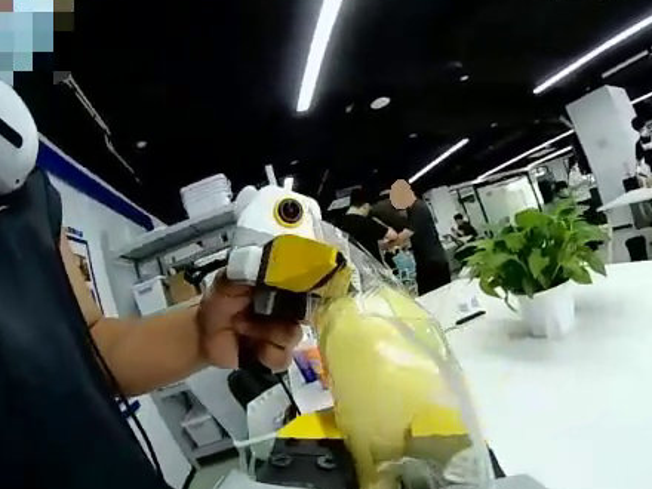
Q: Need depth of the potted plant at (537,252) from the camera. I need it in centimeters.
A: Approximately 54.9 centimeters.
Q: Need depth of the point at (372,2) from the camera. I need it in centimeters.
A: Approximately 178.9 centimeters.
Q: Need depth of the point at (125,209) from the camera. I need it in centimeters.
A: Approximately 284.7 centimeters.
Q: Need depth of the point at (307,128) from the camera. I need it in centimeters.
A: Approximately 355.3 centimeters.
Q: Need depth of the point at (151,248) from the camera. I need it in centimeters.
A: Approximately 236.1 centimeters.
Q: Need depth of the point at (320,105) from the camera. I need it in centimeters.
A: Approximately 316.5 centimeters.
